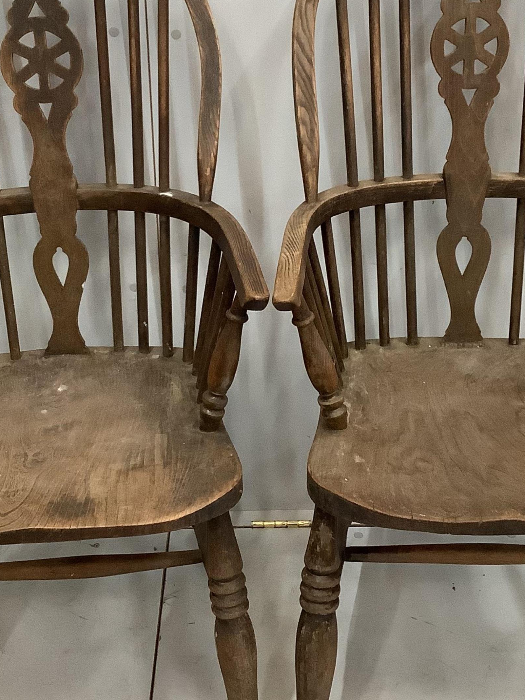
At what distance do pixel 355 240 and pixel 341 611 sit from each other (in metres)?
0.67

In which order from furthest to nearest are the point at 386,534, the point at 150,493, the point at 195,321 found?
the point at 386,534 > the point at 195,321 > the point at 150,493

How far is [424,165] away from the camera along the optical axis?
164 centimetres

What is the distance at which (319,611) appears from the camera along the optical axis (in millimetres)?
1287

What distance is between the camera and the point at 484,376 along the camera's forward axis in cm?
148

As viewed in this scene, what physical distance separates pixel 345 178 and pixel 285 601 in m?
0.77

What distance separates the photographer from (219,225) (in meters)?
1.33

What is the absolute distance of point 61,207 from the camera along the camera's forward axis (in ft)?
4.98

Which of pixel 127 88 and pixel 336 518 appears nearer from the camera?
pixel 336 518

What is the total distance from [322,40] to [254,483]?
870 millimetres

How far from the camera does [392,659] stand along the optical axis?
161 centimetres

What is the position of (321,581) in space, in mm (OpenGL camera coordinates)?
(79, -304, -1276)

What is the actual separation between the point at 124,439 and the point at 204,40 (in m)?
0.62

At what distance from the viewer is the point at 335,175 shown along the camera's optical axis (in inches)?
66.0

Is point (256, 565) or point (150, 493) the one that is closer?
point (150, 493)

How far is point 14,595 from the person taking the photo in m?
1.79

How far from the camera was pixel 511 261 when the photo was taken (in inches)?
67.8

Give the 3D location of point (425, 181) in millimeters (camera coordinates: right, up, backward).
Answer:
(267, 276, -1507)

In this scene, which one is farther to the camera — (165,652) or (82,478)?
(165,652)

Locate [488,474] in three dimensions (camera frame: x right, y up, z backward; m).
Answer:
(0.29, -0.16, -1.23)

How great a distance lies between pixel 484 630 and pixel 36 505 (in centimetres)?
86

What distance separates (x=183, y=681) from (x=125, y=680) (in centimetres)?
10

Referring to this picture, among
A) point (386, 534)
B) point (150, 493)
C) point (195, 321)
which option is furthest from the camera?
point (386, 534)
